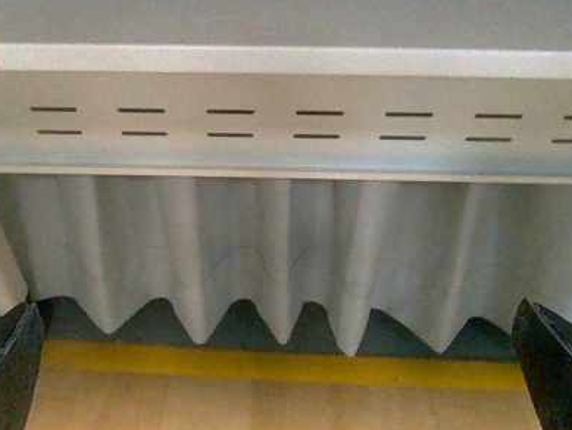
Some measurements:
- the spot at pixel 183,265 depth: 757 millimeters
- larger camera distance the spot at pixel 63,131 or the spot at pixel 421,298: the spot at pixel 421,298
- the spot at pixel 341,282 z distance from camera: 793 millimeters
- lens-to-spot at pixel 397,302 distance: 854 millimeters
